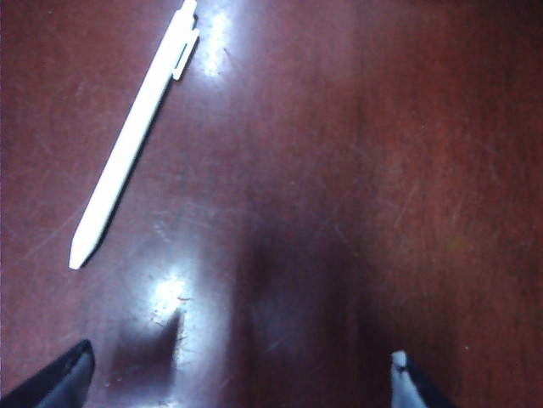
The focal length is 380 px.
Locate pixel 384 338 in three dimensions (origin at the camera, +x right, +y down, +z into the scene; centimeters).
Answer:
(5.0, 6.3, 18.3)

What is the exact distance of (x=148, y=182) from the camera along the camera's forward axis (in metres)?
0.188

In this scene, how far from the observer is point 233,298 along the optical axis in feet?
0.593

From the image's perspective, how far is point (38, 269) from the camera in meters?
0.176

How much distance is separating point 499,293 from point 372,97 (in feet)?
0.391

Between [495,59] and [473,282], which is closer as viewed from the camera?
[473,282]

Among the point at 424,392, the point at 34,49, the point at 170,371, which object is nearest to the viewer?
the point at 424,392

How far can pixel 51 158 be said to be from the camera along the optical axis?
186 mm

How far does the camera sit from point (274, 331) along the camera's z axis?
0.589ft

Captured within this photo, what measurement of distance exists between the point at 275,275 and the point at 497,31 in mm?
190

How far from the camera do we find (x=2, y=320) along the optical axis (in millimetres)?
170

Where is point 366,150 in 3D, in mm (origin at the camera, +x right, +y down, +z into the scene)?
(46, -28, 202)

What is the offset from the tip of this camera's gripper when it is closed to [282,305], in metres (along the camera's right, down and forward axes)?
(0.011, 0.010, 0.087)

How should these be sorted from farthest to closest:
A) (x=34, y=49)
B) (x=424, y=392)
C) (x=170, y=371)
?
(x=34, y=49) → (x=170, y=371) → (x=424, y=392)

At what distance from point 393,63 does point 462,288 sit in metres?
0.125

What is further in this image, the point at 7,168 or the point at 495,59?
the point at 495,59

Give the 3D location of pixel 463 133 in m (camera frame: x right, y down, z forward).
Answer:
(0.100, -0.038, 0.209)

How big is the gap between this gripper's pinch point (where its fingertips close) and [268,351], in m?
0.088

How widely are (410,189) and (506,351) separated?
0.090m

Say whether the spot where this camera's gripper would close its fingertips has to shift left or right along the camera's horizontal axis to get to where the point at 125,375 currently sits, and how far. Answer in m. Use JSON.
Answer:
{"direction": "left", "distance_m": 0.058}

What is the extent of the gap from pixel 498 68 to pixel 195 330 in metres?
0.215

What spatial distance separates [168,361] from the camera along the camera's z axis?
17.3 centimetres

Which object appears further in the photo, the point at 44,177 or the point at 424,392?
the point at 44,177

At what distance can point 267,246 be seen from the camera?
187mm

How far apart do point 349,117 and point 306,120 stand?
2.3 cm

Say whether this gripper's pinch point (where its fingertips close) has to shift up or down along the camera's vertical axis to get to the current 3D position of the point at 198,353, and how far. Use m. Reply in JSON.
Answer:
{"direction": "down", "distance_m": 0.029}

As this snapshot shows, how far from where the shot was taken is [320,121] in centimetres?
20.3
